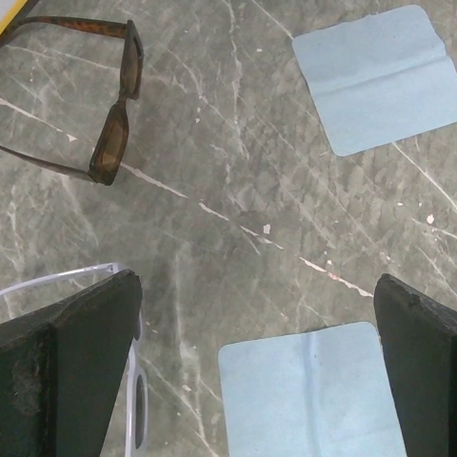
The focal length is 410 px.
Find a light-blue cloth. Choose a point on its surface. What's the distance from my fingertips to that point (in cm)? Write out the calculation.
Where the fingertips would meet: at (255, 279), depth: about 14.9 cm
Light-blue cloth: at (378, 69), depth: about 39.1 cm
Forward = object depth - fingertip depth = 39.1 - 14.9 = 24.2 cm
Right of the fingertips: about 10.7 cm
Down from the fingertips: about -17.2 cm
Straight-line distance = sqrt(forward^2 + right^2 + down^2) = sqrt(24.2^2 + 10.7^2 + (-17.2)^2) = 31.6 cm
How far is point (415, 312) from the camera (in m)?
0.107
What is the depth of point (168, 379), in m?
0.328
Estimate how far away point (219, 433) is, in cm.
31.8
